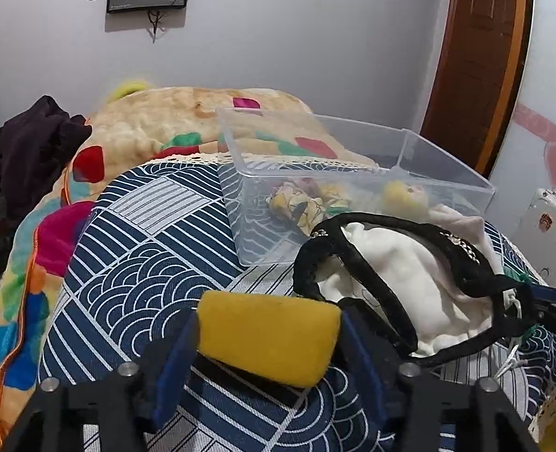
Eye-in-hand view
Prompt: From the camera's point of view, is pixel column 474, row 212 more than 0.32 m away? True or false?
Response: False.

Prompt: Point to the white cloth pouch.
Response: column 391, row 285

